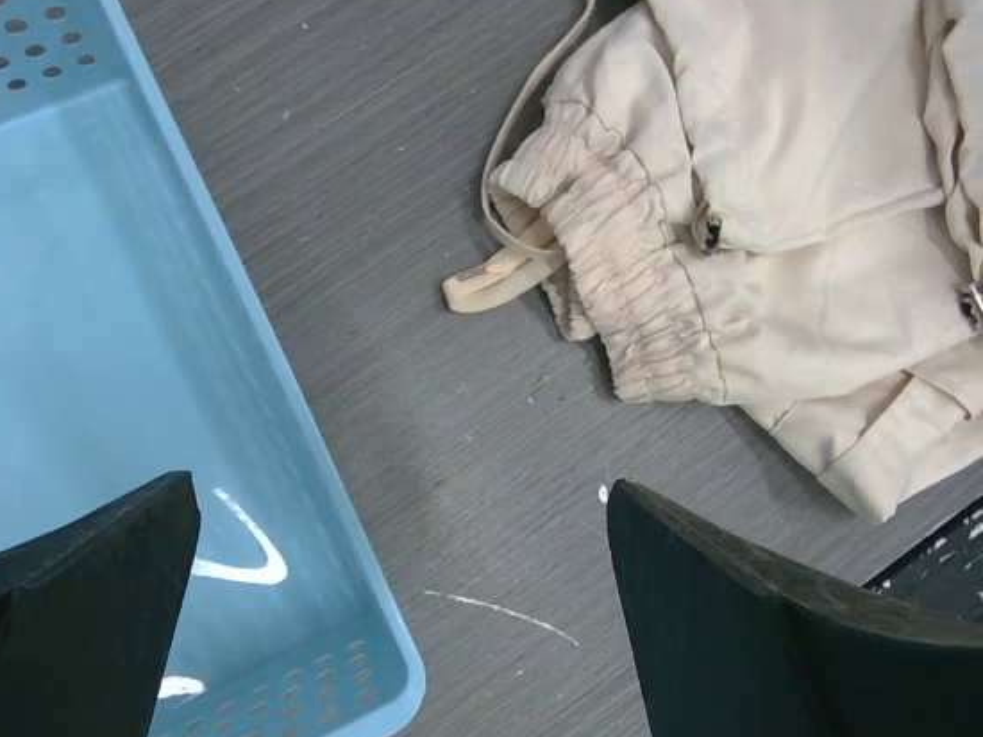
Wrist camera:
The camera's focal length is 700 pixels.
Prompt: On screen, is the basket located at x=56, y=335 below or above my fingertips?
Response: above

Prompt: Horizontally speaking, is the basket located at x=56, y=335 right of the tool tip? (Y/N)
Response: N

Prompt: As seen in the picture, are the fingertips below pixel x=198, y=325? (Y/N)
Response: Y

